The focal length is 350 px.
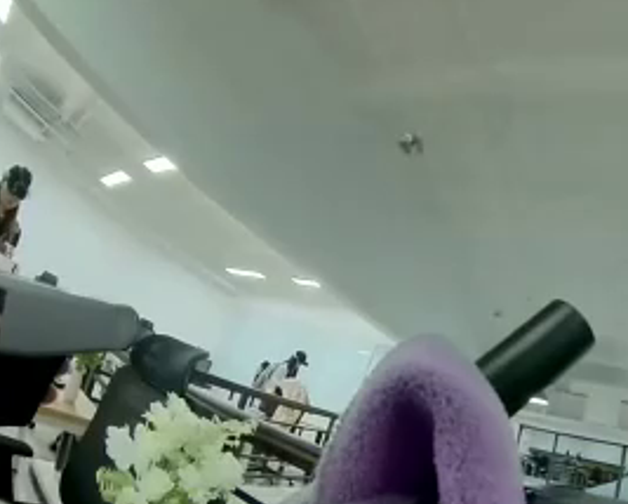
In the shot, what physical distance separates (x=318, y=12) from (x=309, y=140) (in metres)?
1.027

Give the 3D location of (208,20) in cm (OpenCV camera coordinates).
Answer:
(-84.8, -157.3, 250.8)

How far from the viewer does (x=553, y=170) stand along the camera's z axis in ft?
8.652

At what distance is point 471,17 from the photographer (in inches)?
82.73

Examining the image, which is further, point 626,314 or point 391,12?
point 626,314

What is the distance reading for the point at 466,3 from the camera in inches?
80.38

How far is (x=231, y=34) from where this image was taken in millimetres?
2629

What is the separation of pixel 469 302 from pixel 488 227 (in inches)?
81.36

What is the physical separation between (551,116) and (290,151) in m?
2.143

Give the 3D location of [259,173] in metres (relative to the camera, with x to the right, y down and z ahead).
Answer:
(-0.445, -0.624, 3.089)

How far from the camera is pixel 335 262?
3783mm

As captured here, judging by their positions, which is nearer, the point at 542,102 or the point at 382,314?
the point at 542,102

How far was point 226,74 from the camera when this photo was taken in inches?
106.63

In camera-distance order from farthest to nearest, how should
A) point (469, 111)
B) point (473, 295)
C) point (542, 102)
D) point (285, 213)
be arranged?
point (473, 295), point (285, 213), point (469, 111), point (542, 102)

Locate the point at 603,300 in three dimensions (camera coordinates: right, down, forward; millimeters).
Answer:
(3639, 555, 3505)

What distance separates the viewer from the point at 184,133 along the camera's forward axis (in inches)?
105.71

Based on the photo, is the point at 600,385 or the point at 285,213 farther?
the point at 600,385

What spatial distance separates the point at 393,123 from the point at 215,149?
62.04 inches

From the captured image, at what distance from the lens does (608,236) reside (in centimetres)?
275.9

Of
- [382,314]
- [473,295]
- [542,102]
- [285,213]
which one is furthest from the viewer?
[473,295]

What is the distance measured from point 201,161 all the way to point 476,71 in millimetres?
2107

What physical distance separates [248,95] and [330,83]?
0.751 m

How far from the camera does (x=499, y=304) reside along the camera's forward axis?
4.975 meters
